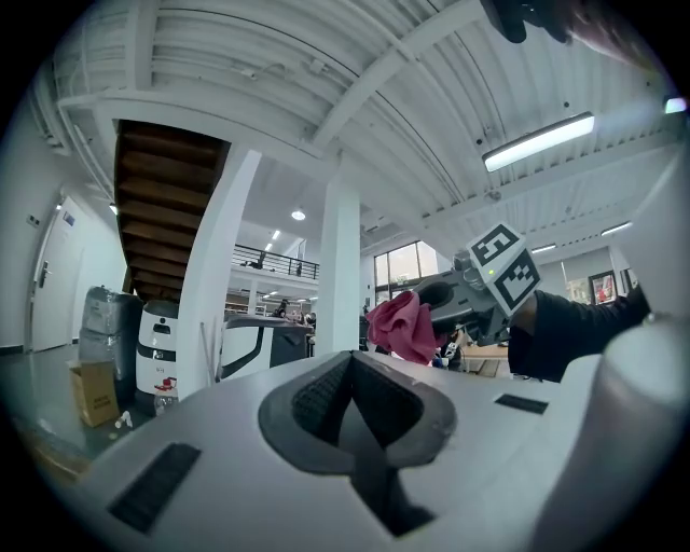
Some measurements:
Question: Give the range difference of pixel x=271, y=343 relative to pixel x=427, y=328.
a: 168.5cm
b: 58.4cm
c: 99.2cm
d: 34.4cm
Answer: c

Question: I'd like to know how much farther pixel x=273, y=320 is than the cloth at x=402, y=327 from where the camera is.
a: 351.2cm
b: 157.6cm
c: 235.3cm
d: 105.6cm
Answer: d

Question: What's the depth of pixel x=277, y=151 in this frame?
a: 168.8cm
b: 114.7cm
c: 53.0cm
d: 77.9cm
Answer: b

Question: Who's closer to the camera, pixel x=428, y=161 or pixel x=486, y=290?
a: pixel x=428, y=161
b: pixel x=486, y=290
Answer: b

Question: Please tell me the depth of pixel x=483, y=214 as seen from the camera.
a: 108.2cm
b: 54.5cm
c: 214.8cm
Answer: c

